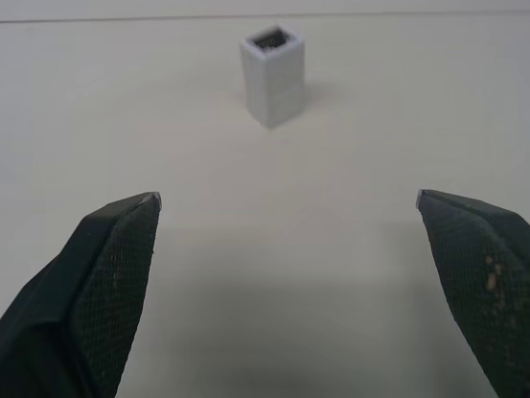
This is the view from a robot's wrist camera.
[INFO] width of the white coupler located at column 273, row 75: 2.6 centimeters
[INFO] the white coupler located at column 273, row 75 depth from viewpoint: 14.8 centimeters
